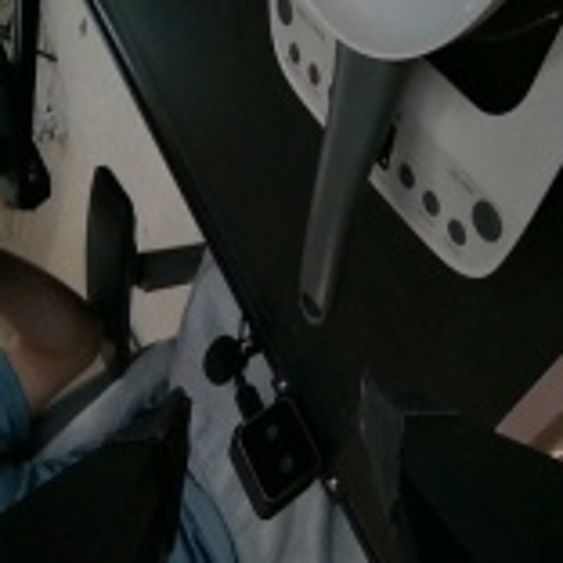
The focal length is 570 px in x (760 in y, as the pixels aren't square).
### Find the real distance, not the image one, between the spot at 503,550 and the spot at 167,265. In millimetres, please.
Around 836 millimetres.

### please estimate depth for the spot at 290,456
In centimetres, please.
Around 37.2 centimetres.

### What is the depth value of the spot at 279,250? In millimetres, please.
Around 371 millimetres.

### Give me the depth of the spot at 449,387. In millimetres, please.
Around 286 millimetres.

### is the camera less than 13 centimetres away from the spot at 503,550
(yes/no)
Yes.

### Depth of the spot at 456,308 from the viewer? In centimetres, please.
Around 27.6 centimetres.

